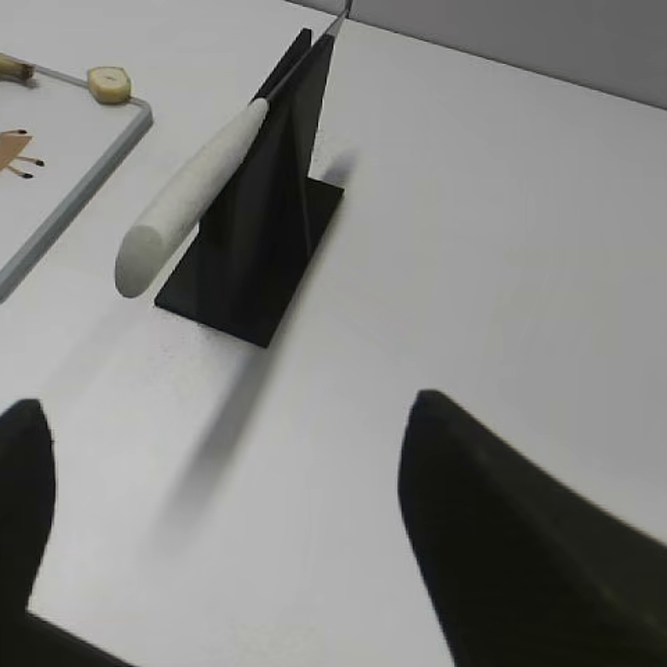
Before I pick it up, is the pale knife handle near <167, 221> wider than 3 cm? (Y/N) N
